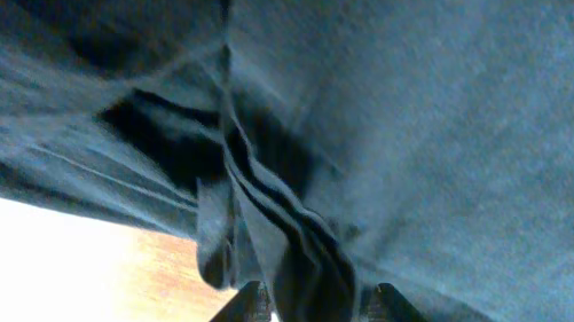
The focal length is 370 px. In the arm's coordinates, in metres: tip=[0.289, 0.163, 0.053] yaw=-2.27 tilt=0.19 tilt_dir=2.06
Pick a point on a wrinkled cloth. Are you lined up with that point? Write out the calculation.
Wrinkled cloth: at (287, 132)
Spot straight below the gripper: (327, 193)
Gap right in the image ≈ -0.013 m
Gap up in the image ≈ 0.022 m
Image right, in the arm's axes = (cos(yaw), sin(yaw)) = (cos(-2.27), sin(-2.27)) = (-0.644, -0.765)
Image up, in the arm's axes = (-sin(yaw), cos(yaw)) = (0.765, -0.644)
Move = gap right × image right + gap up × image up = -0.013 × (-0.644, -0.765) + 0.022 × (0.765, -0.644) = (0.025, -0.004) m
Goal = tip + move = (0.289, 0.163) + (0.025, -0.004) = (0.314, 0.159) m
Distance to move = √(0.025² + (-0.004)²) = 0.025 m
Lined up (within 0.02 m)? 0.025 ≥ 0.02, so no
